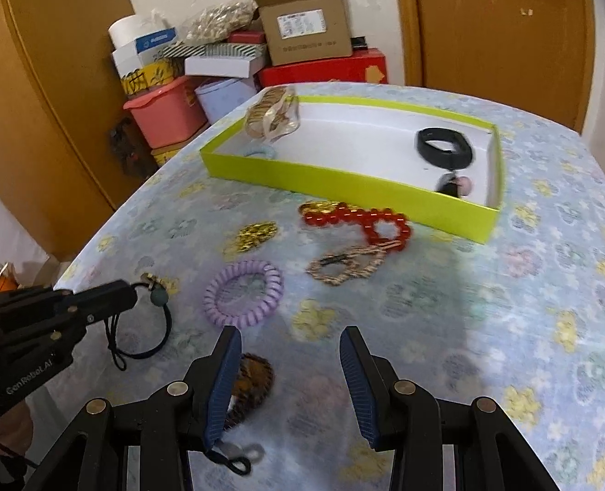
estimated depth of the surface at (232, 459) ... 0.112 meters.
lens-to-surface at (301, 113) distance ... 0.347 meters.
the surface at (130, 102) depth estimate ... 0.720 meters.
more distant of the surface at (411, 308) / the surface at (210, 119) ... The surface at (210, 119).
dist the surface at (130, 102) to the surface at (382, 208) ... 0.926 meters.
